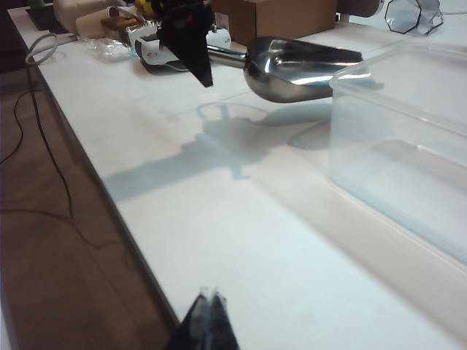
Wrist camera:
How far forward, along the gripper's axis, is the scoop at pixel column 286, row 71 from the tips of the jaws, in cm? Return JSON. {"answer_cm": 31.5}
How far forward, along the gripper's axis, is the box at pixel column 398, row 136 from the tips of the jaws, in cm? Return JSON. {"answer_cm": 18.7}
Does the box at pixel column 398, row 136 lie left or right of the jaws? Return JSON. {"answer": "right"}
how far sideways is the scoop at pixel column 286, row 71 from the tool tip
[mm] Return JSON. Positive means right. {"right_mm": 57}
